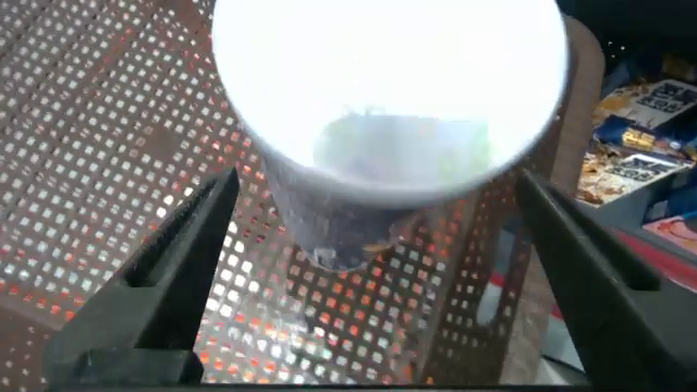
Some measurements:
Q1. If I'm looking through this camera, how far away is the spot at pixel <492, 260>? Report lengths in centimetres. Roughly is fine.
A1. about 24 cm

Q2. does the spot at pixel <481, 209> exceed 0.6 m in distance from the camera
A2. no

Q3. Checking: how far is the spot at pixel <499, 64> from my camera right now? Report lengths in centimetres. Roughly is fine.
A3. about 7 cm

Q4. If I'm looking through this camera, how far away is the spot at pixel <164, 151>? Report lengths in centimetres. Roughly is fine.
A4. about 27 cm

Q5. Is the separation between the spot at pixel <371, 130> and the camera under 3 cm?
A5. no

